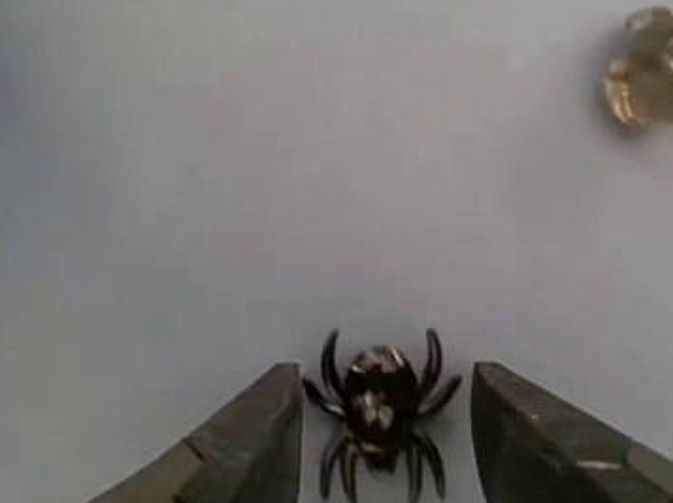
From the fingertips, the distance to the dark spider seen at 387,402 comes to 0.003 m.
